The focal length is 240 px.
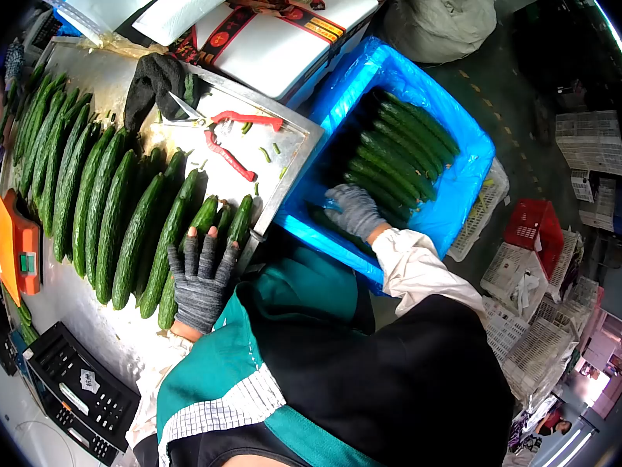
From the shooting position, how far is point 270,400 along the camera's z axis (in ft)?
0.468

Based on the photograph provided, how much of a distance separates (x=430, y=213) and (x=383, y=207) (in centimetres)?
13.4

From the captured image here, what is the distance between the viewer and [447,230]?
1.550 ft

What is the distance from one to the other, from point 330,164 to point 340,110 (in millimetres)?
192

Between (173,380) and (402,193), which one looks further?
(402,193)

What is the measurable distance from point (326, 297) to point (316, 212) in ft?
0.693

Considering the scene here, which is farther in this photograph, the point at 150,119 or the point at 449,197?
the point at 449,197

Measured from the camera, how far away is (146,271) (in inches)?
13.43

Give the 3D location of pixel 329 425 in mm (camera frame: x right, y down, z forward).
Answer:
(12, 132, 126)

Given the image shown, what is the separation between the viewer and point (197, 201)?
368mm

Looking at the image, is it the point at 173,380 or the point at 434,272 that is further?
the point at 434,272

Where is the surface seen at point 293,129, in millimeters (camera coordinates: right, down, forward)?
(-29, -170, 364)

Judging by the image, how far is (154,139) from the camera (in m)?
0.348

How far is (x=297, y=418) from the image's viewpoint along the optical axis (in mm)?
130

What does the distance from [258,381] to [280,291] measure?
20.5cm

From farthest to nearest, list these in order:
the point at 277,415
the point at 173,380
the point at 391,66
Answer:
the point at 391,66
the point at 173,380
the point at 277,415

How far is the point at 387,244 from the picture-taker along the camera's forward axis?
40.0 centimetres

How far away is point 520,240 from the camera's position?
1299 mm

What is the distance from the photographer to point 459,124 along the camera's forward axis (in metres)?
0.442

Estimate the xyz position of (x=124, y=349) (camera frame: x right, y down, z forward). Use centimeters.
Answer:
(-50.2, 30.7, 43.5)

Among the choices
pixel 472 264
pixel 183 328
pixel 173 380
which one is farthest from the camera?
pixel 472 264

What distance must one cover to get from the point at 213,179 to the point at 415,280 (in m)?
0.375

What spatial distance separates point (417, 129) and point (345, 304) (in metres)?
0.448
